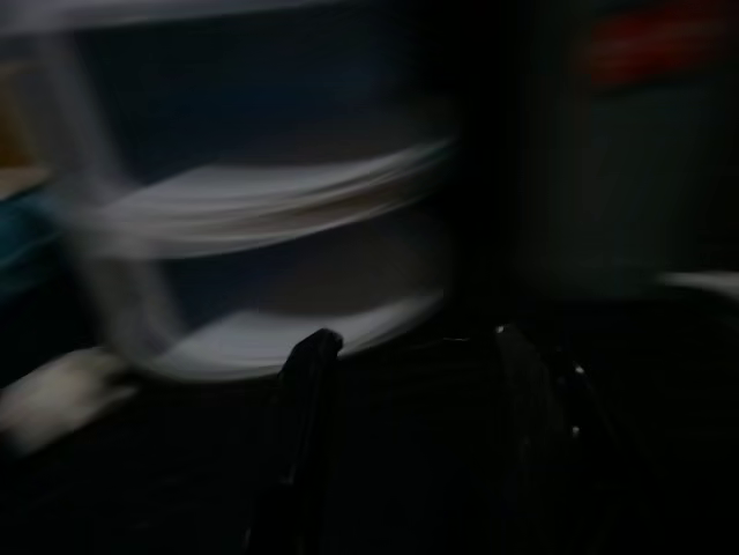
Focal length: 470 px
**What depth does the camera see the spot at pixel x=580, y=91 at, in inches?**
10.4 in.

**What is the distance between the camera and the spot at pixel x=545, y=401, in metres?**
0.080 m.

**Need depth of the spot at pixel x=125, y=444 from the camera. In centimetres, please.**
24.6 cm.

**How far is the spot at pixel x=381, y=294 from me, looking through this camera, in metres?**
0.314 m.

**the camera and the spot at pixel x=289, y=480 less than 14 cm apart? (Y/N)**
Y.

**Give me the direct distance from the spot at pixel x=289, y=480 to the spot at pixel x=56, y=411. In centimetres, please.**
26.2 cm.

